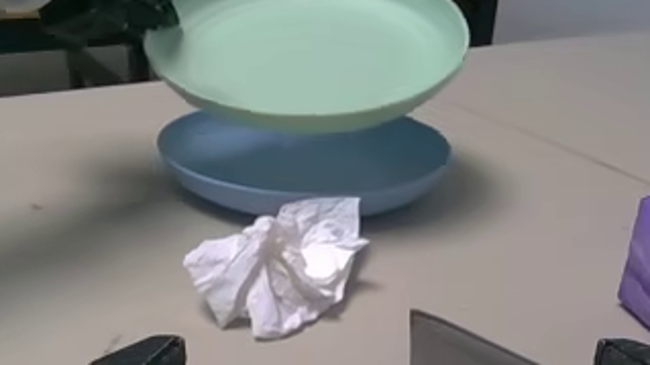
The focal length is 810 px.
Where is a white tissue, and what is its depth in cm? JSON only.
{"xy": [282, 274], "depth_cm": 37.4}
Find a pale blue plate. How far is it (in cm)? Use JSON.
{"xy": [245, 168], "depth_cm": 53.6}
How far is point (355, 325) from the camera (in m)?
0.378
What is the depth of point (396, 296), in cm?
40.3
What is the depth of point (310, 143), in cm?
58.1
